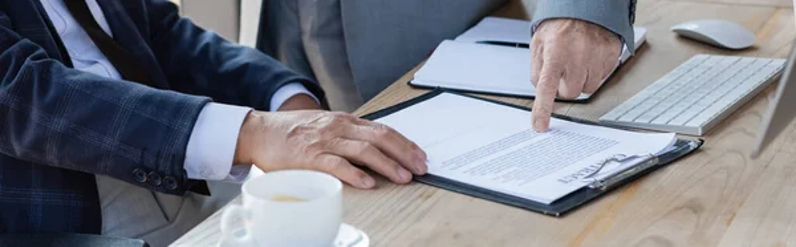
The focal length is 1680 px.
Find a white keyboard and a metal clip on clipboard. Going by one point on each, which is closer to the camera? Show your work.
White keyboard: pixel (697, 94), depth ≈ 200.7 cm
Metal clip on clipboard: pixel (618, 173), depth ≈ 172.0 cm
Comparison: 172.0 < 200.7
Answer: metal clip on clipboard
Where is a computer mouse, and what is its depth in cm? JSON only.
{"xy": [717, 33], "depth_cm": 226.0}
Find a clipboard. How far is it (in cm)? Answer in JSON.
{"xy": [564, 201], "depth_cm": 165.6}
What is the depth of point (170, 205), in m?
2.08
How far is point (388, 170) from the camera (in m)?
1.71
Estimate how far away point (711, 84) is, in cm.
205.2
